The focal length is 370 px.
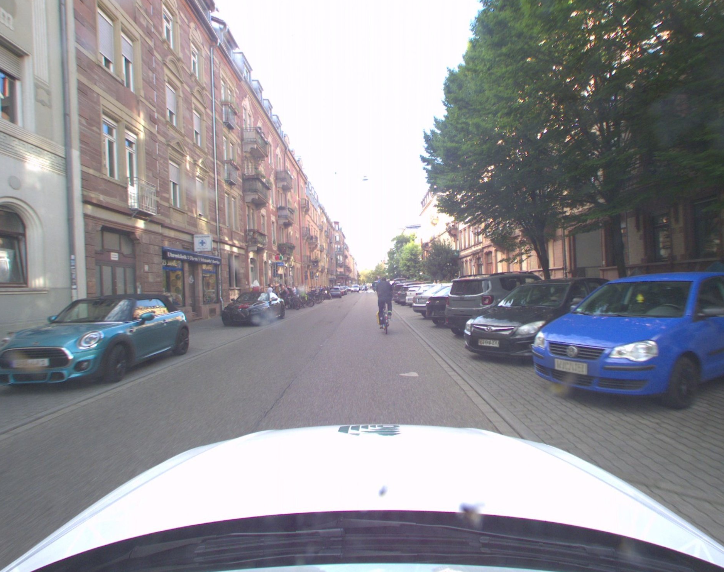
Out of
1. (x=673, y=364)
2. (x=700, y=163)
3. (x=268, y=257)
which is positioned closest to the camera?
(x=673, y=364)

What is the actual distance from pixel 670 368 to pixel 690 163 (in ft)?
15.9

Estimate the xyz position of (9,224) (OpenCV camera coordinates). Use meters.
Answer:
(-9.93, -1.70, 10.52)

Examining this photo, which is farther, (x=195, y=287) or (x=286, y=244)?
(x=286, y=244)

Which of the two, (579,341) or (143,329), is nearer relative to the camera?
(579,341)

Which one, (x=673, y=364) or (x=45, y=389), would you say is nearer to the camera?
(x=673, y=364)

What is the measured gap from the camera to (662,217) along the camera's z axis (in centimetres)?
1542

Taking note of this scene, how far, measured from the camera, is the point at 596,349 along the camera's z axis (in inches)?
171

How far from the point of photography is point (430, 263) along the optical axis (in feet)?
154

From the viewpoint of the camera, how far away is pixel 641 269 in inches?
626

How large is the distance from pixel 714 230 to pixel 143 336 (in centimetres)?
1866

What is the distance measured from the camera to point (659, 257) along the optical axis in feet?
50.6

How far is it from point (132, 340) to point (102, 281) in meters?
6.71

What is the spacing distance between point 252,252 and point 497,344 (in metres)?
22.6

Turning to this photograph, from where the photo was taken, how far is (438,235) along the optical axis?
61.8 meters

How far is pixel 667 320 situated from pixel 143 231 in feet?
49.2

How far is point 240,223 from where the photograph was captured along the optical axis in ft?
79.3

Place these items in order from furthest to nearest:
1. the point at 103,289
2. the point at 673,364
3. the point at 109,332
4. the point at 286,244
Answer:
1. the point at 286,244
2. the point at 103,289
3. the point at 109,332
4. the point at 673,364

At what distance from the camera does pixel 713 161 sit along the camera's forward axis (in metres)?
6.93

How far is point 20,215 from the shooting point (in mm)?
9238

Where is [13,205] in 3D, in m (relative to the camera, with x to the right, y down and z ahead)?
(-8.33, -1.91, 8.93)

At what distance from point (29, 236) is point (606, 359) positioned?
1246 cm

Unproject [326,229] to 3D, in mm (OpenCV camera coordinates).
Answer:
(-7478, -11514, 76251)
